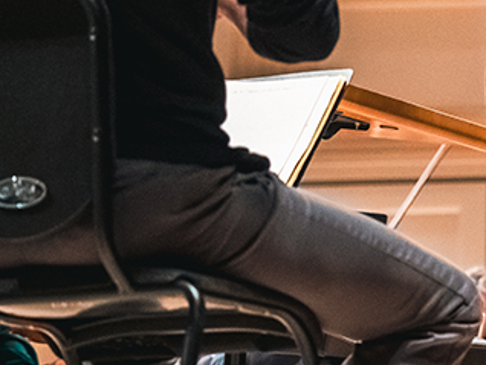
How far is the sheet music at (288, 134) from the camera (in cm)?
498.4
